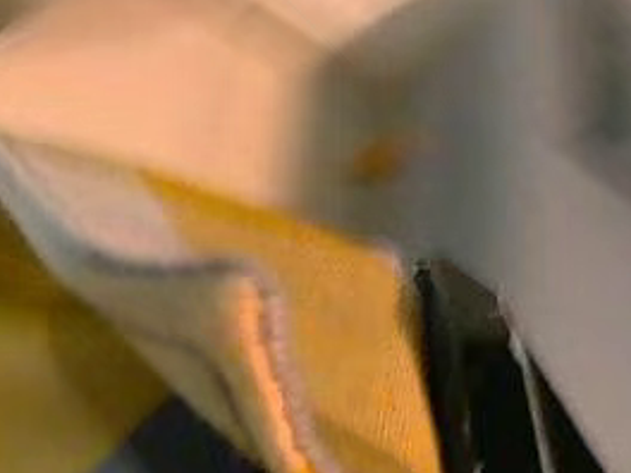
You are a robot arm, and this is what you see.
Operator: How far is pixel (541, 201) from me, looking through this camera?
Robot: 897 mm.
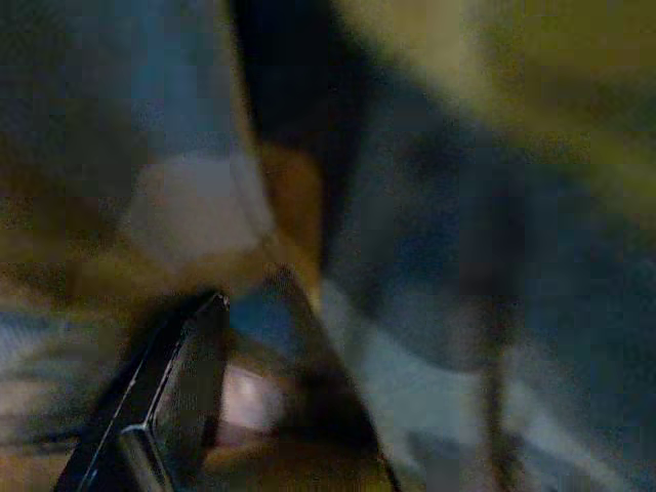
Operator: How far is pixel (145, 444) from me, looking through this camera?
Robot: 70 mm.
